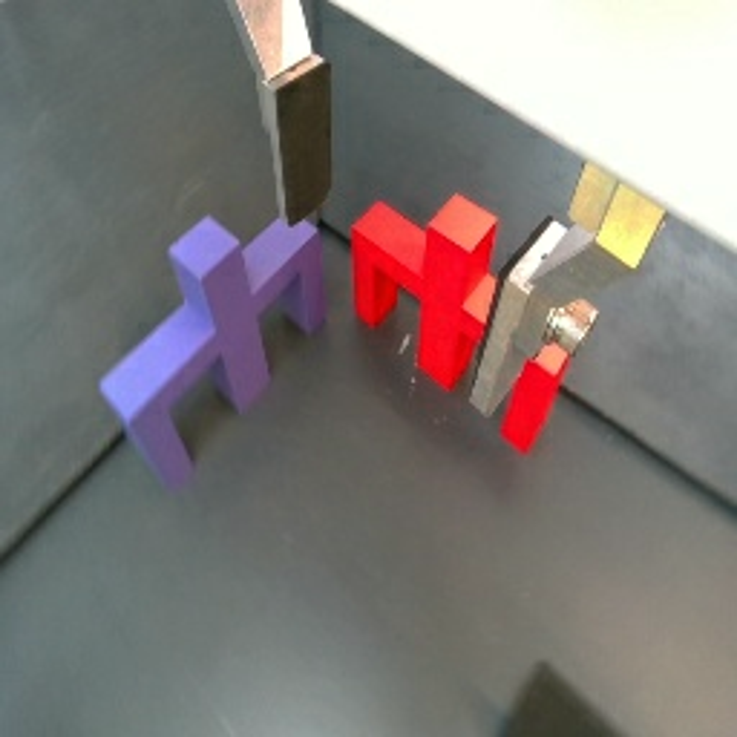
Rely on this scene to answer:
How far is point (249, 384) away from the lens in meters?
0.323

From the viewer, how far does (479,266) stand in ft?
0.902

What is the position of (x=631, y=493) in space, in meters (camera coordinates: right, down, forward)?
(0.176, 0.059, 0.290)

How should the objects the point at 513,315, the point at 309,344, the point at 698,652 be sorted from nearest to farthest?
the point at 513,315
the point at 698,652
the point at 309,344

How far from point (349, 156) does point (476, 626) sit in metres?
0.303

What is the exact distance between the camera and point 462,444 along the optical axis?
311 millimetres

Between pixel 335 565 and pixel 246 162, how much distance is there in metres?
0.254

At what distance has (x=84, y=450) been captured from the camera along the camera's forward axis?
30.0 cm

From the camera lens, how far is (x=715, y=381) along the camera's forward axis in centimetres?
27.8

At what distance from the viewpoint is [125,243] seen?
319mm

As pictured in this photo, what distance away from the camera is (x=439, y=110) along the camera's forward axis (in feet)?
1.194

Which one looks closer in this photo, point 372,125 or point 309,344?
point 309,344

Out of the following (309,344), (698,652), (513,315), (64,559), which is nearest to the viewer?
(513,315)

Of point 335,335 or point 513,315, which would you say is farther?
point 335,335

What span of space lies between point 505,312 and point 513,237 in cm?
24.1

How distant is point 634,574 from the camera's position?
26.5 cm

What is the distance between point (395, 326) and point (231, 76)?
207 millimetres

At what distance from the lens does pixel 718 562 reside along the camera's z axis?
26.8cm

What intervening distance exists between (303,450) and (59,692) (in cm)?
17.0

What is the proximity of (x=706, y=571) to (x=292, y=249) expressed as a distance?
29.8cm

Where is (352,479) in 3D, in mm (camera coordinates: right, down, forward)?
(-5, 54, 301)

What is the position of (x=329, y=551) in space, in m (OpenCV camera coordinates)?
(-0.019, 0.083, 0.278)

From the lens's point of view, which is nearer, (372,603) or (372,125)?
(372,603)
